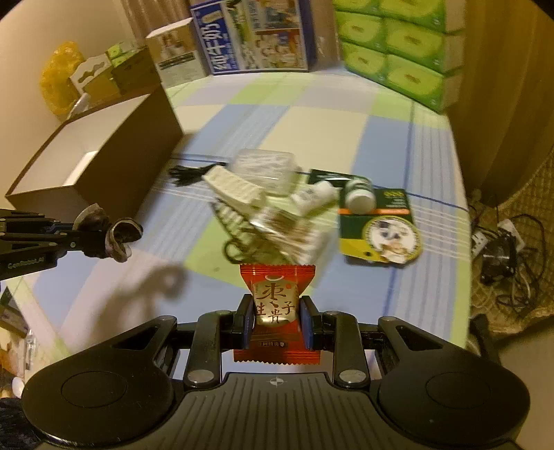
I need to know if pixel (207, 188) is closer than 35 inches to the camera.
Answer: yes
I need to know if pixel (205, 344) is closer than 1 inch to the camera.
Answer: no
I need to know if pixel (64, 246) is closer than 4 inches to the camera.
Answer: no
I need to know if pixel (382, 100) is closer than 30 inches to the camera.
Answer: yes
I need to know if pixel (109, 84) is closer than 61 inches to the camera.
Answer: yes
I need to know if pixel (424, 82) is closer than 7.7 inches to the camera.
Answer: no
